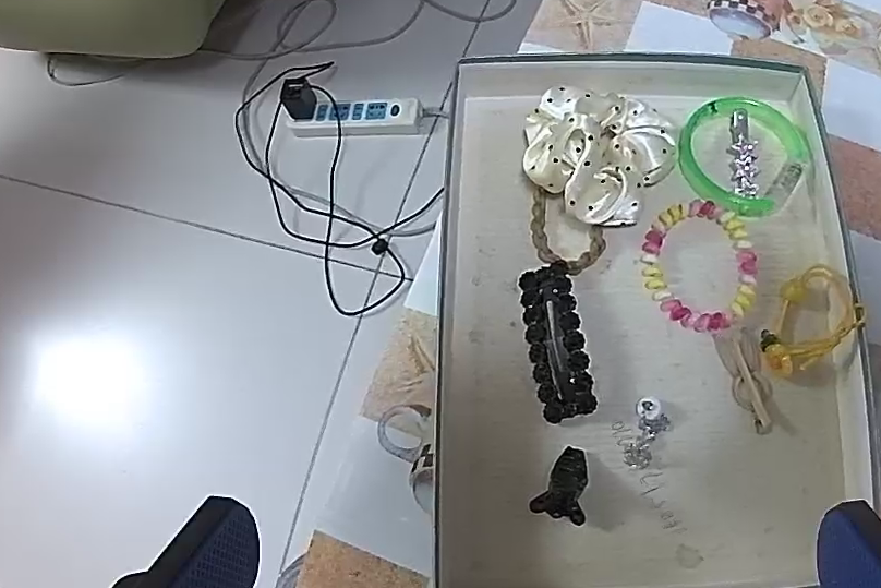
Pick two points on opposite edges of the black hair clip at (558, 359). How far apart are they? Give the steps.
True size ≈ 8.0 cm
Edge pixels: (538, 267), (572, 416)
Size in the image = √((572 − 538)² + (416 − 267)²) = 153 px
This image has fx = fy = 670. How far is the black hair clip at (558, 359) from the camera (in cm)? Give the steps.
Distance from the camera = focal length × true size ÷ size in the image = 670 × 8.0 ÷ 153 = 35.0 cm
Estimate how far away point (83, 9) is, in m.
0.846
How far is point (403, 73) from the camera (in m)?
1.098
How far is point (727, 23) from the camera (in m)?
0.419
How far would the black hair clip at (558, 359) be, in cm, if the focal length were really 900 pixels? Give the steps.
Distance from the camera = focal length × true size ÷ size in the image = 900 × 8.0 ÷ 153 = 47.1 cm
